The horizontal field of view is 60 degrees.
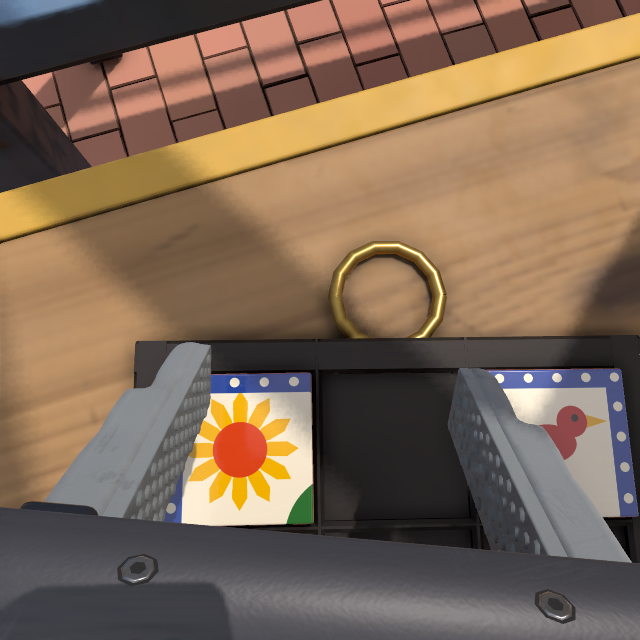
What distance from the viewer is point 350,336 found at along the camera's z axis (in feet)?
0.733

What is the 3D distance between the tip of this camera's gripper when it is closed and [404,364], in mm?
64

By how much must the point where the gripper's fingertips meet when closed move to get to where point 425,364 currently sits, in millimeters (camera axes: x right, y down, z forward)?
(38, -2, 57)

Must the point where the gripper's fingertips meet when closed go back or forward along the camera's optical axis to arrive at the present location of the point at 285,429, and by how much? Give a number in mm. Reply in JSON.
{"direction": "forward", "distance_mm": 42}

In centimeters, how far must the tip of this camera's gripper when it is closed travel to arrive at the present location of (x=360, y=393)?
6.0

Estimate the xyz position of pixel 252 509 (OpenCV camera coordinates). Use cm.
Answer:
(-2.4, 6.9, 19.9)

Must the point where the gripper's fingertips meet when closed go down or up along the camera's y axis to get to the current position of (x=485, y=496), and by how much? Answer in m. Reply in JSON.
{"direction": "down", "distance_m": 0.020}

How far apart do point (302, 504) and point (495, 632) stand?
0.144 metres

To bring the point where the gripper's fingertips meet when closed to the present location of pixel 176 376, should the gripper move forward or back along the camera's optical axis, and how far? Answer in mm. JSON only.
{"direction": "back", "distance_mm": 25}

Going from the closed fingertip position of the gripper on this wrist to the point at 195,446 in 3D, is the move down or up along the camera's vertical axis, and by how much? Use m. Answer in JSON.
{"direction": "down", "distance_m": 0.027}

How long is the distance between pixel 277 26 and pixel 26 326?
115.5 cm

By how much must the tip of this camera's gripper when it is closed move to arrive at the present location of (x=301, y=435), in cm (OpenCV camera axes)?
(-1.0, 2.4, 4.2)

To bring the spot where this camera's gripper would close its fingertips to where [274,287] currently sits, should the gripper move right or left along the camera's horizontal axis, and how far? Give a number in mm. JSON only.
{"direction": "left", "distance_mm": 23}

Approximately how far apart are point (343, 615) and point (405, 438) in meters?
0.158

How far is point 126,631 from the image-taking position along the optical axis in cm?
5.8

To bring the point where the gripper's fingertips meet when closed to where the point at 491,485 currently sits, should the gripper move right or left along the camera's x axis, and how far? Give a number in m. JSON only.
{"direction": "right", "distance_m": 0.035}

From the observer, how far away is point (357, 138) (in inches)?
9.76

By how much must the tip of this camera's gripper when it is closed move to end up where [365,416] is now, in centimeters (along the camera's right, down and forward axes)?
(1.5, 1.9, 5.6)

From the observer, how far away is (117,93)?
114.7cm

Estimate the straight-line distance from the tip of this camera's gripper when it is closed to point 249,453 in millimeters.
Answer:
58
